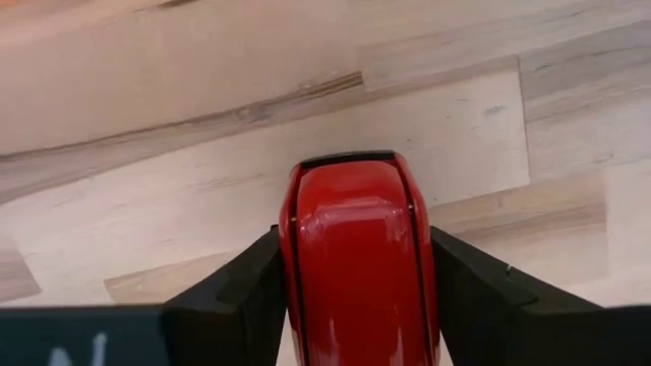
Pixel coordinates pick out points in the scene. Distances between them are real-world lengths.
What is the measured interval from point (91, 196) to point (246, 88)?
0.247 ft

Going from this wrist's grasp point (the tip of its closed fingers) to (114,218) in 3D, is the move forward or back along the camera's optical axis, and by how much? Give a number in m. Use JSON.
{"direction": "forward", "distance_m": 0.019}

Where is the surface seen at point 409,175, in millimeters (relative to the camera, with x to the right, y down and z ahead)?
(24, -3, 98)

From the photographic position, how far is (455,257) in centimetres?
8.1

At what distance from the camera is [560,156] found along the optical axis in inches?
4.64

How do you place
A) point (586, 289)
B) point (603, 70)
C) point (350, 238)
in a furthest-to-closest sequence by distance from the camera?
point (586, 289)
point (603, 70)
point (350, 238)

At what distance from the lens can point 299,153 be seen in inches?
4.72

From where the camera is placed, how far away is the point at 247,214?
0.416 feet

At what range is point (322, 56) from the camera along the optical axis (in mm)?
111

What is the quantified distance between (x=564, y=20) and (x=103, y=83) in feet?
0.52

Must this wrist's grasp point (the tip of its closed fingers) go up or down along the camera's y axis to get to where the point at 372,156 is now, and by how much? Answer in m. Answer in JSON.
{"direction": "up", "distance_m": 0.030}

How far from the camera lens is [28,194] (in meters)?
0.13

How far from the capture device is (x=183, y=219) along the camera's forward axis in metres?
0.13

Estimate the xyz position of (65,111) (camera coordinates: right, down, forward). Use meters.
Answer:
(-0.095, -0.027, 0.118)

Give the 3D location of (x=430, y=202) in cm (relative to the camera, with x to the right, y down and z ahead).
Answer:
(3.9, 0.6, 12.4)

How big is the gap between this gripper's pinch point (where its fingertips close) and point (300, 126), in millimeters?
46

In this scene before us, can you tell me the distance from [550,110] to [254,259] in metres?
0.11

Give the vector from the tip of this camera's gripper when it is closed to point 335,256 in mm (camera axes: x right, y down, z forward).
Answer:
(-8, -2, -28)

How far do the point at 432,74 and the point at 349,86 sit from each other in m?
0.03

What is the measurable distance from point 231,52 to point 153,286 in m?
0.10

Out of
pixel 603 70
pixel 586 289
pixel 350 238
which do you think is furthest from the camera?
pixel 586 289

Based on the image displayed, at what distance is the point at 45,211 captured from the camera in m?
0.13

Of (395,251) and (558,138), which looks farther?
(558,138)

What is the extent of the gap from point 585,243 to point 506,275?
0.273 feet

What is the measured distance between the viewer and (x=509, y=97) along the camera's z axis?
0.11 m

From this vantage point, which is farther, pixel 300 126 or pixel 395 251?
pixel 300 126
